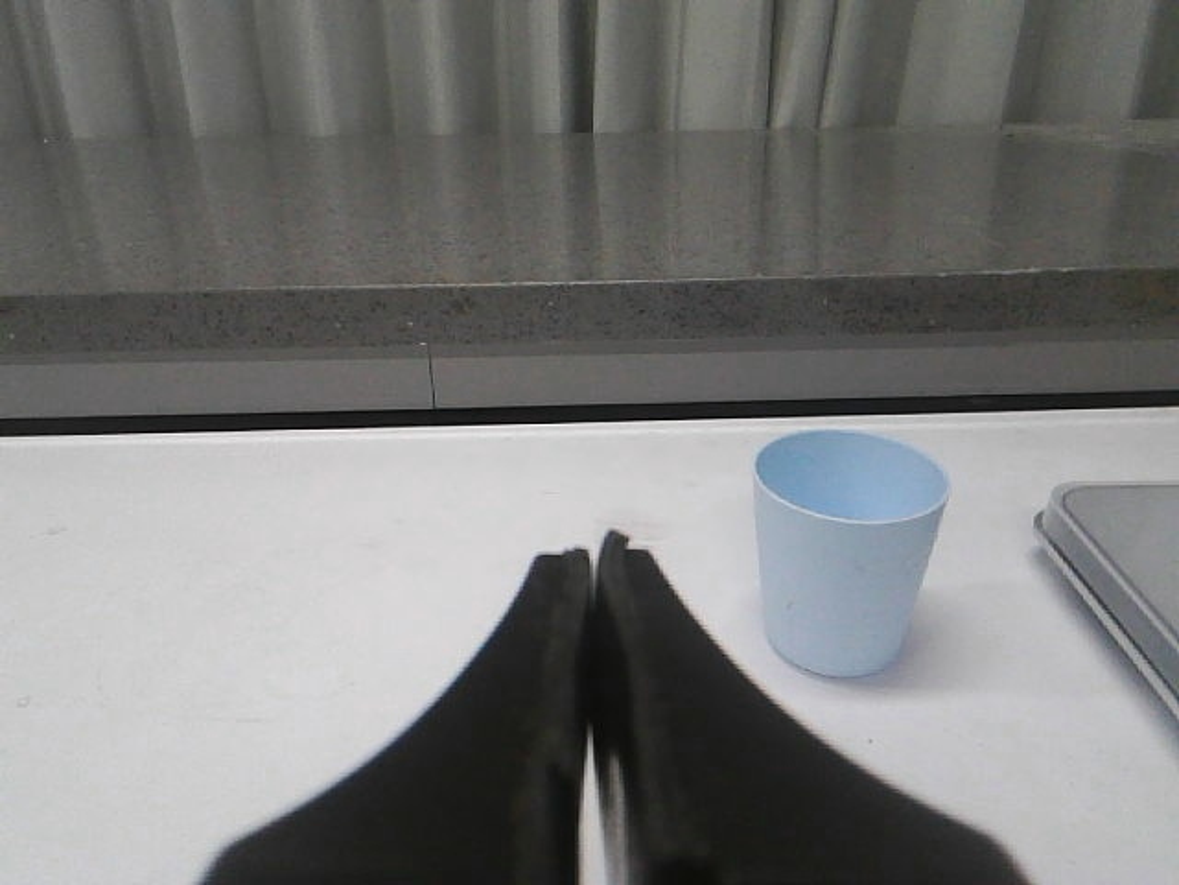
Can you estimate how wide the cup actually is? A rough figure will do. -> 7 cm
Sanity check: how long is the cup really? A rough figure will do. -> 10 cm
How far back from the lens is the cup? A rough figure will do. -> 34 cm
